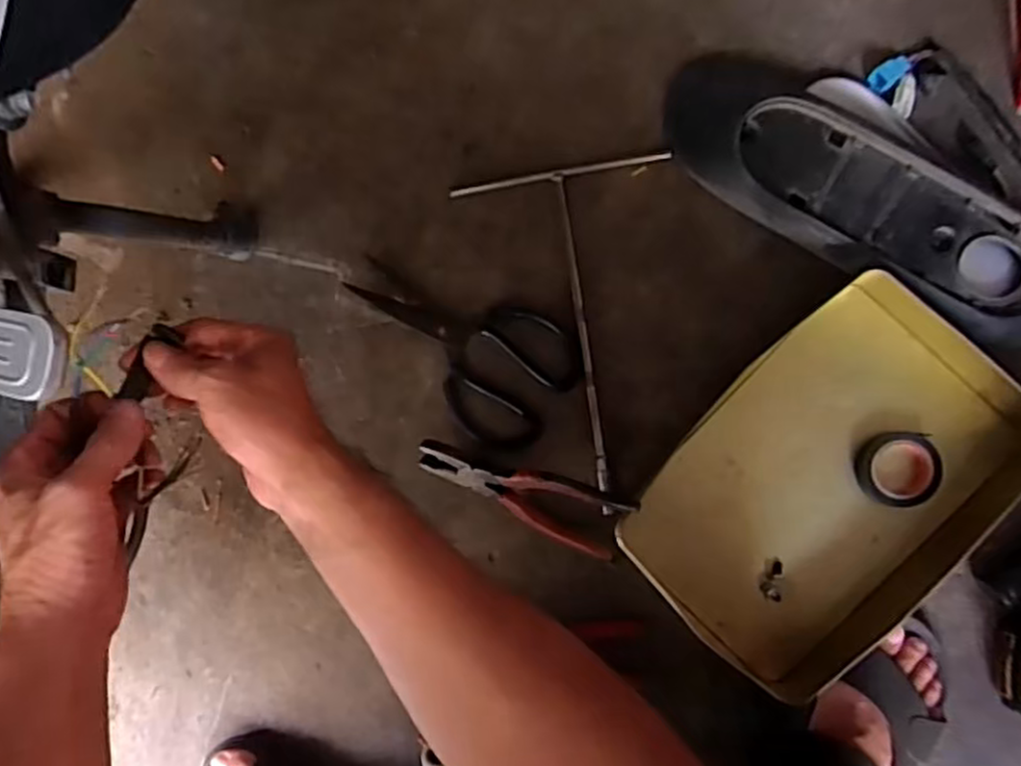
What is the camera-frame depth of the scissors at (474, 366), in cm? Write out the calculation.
Edge pixels: (348, 281), (490, 449)
Actual size parallel to the image plane: about 19.4 cm
Size in pixels = sqrt((490 - 348)^2 + (449 - 281)^2) = 220 px
Focal length: about 720 px
Depth = focal length * actual size / size in pixels = 720 * 19.4 / 220 = 63.5 cm
